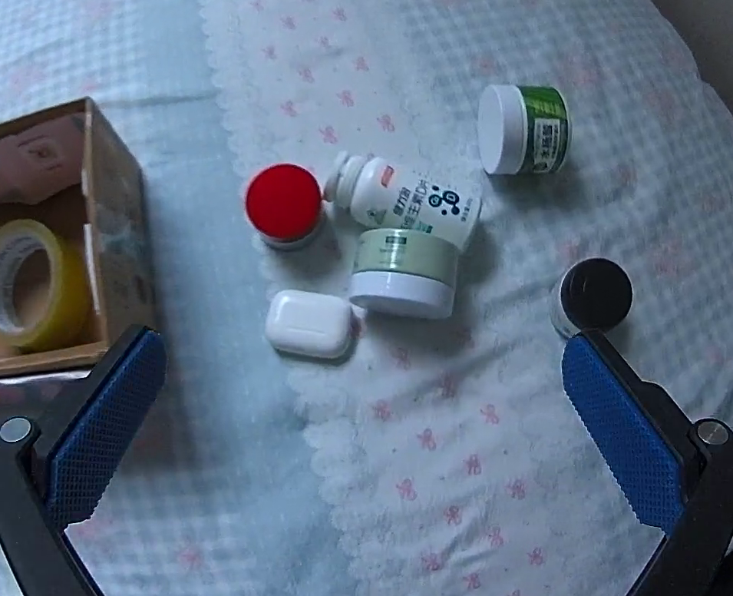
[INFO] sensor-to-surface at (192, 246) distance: 33.4 centimetres.
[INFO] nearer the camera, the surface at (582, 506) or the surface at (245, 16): The surface at (582, 506).
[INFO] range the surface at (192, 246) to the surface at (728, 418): 46.7 centimetres.
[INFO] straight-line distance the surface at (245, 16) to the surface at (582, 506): 49.4 centimetres.
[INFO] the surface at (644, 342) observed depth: 32.8 centimetres.
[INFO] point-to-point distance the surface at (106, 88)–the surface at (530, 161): 36.1 centimetres.
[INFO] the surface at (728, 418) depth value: 31.6 centimetres.
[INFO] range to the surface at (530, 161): 31.4 centimetres.
